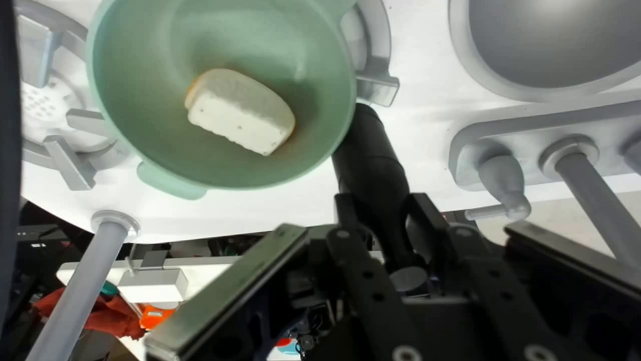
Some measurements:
what depth is point (x=436, y=102) at
Answer:
The estimated depth of point (x=436, y=102) from the camera is 10.2 inches.
Point to the counter, then give the depth in inches.
Answer:
(x=415, y=155), 11.6 inches
